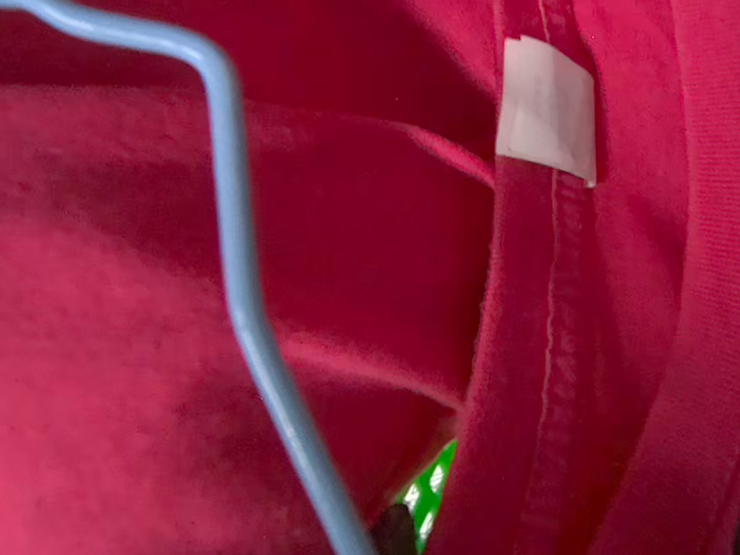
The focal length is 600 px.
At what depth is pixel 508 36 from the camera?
94mm

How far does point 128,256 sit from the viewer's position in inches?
3.67

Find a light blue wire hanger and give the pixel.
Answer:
(235, 174)

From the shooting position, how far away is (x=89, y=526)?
93mm

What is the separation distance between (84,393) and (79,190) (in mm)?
24

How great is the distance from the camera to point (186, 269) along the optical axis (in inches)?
3.74

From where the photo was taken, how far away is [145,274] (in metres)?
0.093

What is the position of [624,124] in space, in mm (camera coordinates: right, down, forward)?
(41, -23, 91)

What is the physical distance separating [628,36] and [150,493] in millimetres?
91

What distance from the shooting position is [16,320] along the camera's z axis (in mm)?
92

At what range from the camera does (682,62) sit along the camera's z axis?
7.9 centimetres

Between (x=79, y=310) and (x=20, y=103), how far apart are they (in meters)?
0.026

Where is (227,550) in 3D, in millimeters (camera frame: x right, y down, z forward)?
(-16, 33, 95)

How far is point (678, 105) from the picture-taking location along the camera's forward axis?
3.32 inches
